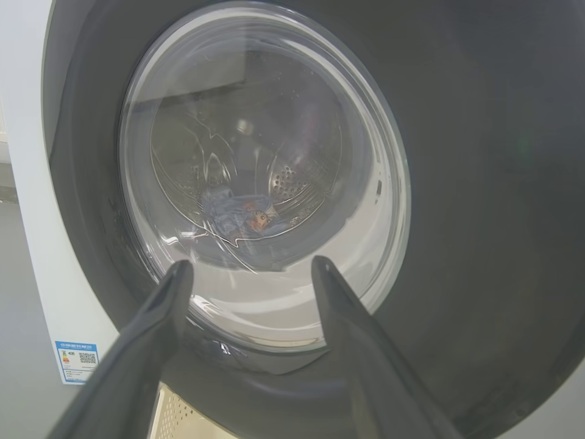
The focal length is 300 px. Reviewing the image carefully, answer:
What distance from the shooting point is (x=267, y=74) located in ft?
1.182

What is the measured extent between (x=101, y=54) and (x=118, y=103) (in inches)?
1.94

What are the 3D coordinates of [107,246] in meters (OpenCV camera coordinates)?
(-0.234, 0.034, 0.351)

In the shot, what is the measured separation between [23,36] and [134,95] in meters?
0.127

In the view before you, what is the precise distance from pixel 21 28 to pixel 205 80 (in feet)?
0.639

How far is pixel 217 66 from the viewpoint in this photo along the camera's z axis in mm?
345

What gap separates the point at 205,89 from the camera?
1.165ft

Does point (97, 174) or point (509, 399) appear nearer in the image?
point (509, 399)

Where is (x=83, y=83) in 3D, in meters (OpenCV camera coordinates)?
(-0.215, -0.142, 0.287)

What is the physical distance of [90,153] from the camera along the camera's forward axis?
322 mm

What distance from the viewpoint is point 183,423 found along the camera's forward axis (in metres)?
0.494

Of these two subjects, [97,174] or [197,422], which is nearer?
[97,174]

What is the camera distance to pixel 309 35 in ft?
1.086

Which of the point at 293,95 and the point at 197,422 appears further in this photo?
the point at 197,422

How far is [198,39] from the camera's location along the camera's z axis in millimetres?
318

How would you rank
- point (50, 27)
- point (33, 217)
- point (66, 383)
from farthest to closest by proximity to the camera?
point (66, 383) → point (33, 217) → point (50, 27)

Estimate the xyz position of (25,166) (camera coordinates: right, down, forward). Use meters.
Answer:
(-0.327, -0.066, 0.328)

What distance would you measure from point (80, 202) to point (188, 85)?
0.631 ft

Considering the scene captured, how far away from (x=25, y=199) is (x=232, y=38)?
327mm

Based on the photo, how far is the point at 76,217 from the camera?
33.7cm

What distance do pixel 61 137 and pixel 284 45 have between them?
269 millimetres

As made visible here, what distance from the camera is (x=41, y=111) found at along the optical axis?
30.7cm

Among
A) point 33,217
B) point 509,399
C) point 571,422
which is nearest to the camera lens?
point 509,399
